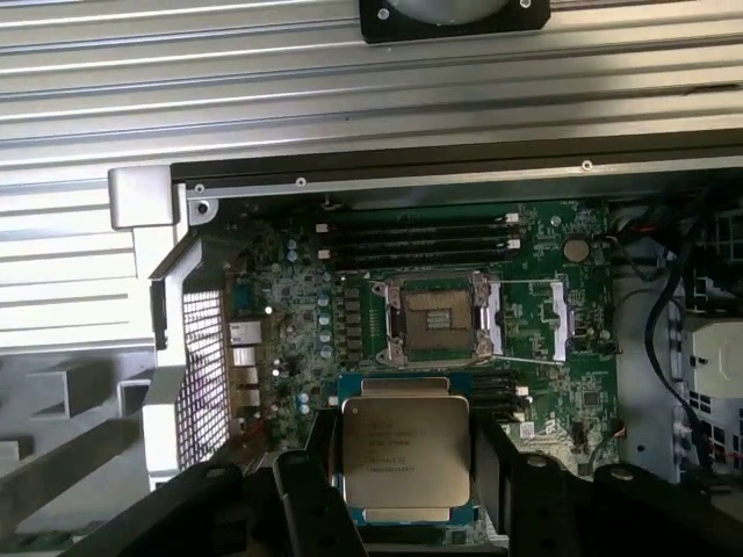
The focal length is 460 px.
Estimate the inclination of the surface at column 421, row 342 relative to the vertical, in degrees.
85 degrees
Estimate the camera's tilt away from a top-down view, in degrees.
2 degrees
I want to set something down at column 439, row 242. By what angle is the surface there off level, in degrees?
4 degrees
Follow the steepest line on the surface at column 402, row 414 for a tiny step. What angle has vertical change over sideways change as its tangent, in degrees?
5 degrees
